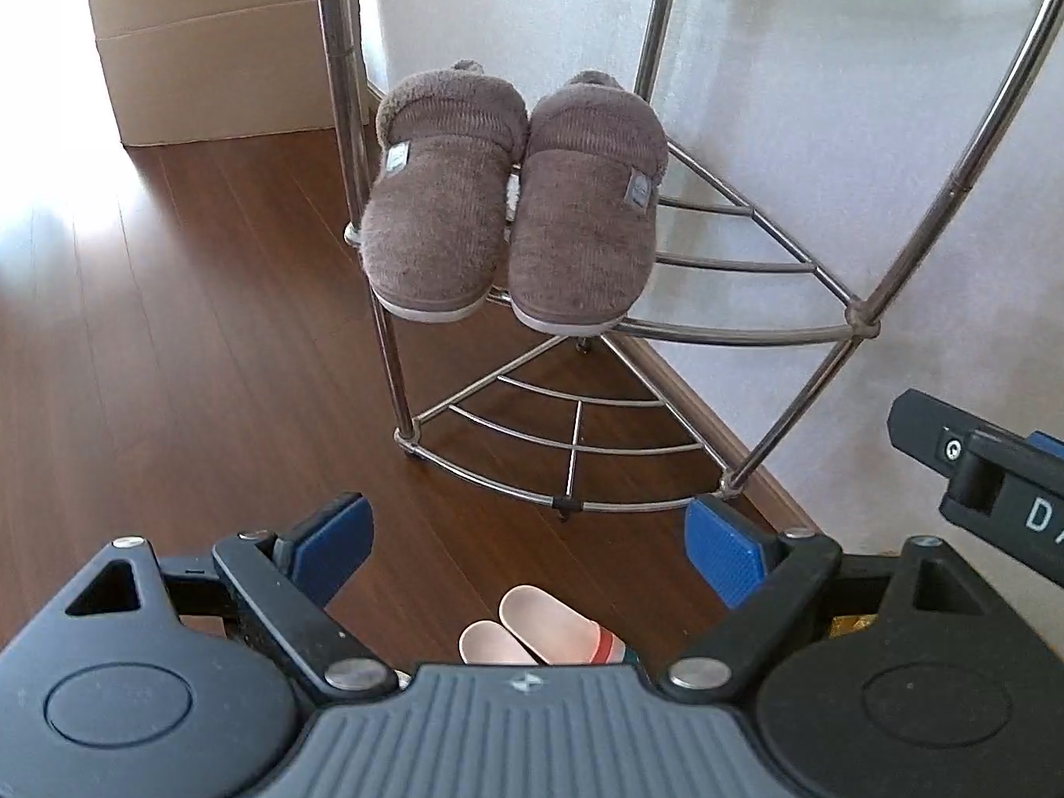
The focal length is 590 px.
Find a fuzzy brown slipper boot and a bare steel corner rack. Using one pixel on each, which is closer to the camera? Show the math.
Fuzzy brown slipper boot: at (453, 126), depth ≈ 40.4 cm
Bare steel corner rack: at (857, 324), depth ≈ 49.2 cm
Comparison: 40.4 < 49.2
Closer: fuzzy brown slipper boot
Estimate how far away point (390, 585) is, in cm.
75.2
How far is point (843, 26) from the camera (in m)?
0.378
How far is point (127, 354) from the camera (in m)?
0.916
